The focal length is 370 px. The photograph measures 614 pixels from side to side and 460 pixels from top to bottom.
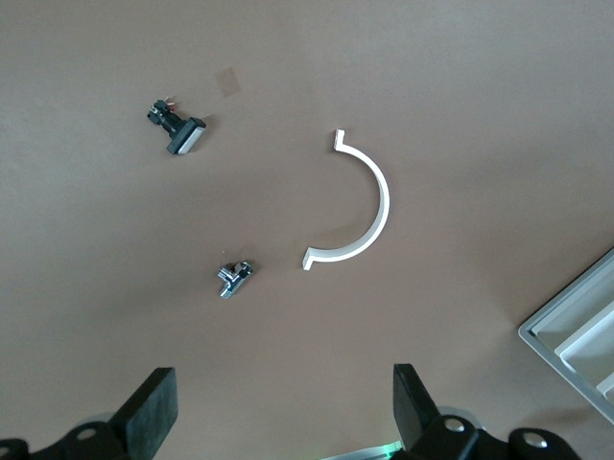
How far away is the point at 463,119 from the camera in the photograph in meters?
0.483

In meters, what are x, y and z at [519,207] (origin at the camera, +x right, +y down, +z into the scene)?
(0.299, -0.038, 0.526)

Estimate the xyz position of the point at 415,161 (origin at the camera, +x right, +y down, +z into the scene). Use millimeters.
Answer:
(142, -98, 497)

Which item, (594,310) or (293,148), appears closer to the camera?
(293,148)

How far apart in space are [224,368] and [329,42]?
0.491 metres

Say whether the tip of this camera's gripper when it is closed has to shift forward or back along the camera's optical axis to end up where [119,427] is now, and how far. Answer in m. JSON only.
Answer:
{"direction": "back", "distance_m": 0.052}

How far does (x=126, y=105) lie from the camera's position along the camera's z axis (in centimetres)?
45.5

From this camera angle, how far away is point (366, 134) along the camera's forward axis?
0.482 metres

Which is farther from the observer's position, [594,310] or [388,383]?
[388,383]

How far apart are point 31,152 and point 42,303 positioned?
0.216 metres

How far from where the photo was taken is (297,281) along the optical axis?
0.544 meters

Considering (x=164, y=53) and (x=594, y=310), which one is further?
(x=594, y=310)

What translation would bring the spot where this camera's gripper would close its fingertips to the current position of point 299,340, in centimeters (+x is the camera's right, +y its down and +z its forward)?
(-0.5, 10.3, 41.2)

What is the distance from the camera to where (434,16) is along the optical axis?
17.41 inches

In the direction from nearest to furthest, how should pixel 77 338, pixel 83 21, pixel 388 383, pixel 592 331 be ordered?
pixel 83 21
pixel 592 331
pixel 77 338
pixel 388 383

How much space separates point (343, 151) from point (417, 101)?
113mm

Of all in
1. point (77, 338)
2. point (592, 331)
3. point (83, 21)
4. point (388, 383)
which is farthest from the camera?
point (388, 383)

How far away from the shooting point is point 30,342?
1.807ft

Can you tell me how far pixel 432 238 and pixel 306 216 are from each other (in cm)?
18.4

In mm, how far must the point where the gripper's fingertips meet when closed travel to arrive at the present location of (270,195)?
358

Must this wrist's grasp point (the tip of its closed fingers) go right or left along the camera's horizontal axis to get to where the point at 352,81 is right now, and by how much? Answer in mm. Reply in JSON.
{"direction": "right", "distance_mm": 63}

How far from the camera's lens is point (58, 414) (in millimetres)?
594

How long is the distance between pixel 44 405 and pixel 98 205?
355 mm

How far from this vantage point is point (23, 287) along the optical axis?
1.715 feet

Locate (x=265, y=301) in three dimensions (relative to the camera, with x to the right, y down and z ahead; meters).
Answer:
(-0.066, 0.100, 0.551)

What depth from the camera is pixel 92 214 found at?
0.495m

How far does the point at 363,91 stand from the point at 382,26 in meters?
0.076
